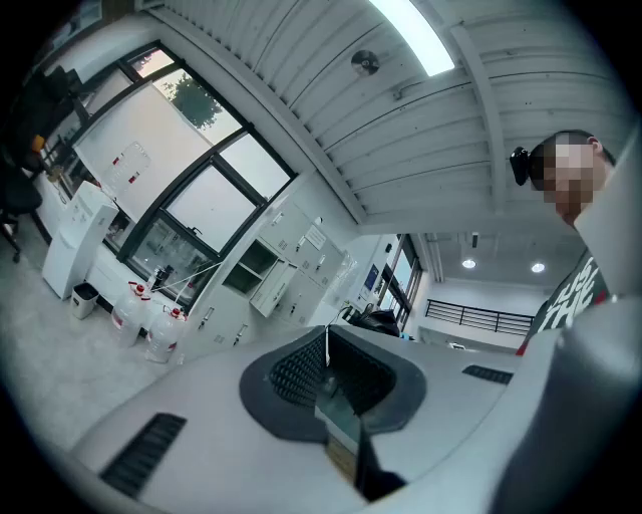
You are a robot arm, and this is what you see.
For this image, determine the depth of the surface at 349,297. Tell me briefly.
Looks like 244 centimeters.
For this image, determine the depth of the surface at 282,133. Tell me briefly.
Looks like 158 centimeters.
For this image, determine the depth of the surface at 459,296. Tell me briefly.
Looks like 481 centimeters.
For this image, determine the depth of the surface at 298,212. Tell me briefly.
Looks like 131 centimeters.
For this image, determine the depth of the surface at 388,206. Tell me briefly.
Looks like 208 centimeters.
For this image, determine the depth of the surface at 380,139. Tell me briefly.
Looks like 135 centimeters.
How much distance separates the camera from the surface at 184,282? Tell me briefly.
131 centimeters from the camera.
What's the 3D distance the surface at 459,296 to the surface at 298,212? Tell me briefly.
Roughly 712 centimeters in a straight line.
